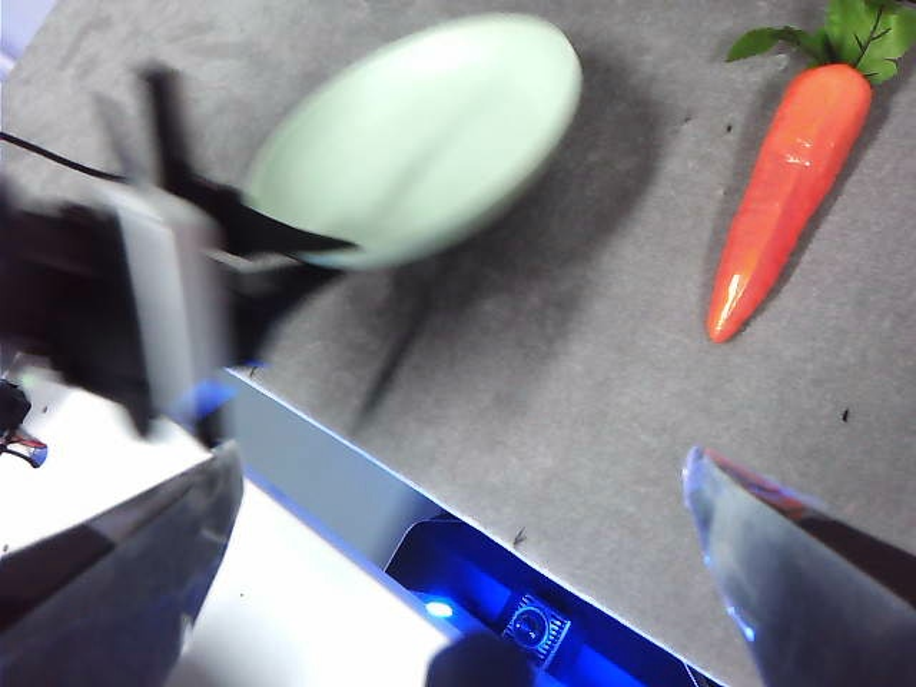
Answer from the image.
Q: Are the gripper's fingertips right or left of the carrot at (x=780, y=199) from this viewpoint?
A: left
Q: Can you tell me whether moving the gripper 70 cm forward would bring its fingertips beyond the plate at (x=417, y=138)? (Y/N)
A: Y
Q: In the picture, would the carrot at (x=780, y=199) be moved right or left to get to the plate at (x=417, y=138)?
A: left
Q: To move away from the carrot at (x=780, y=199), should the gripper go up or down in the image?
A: down
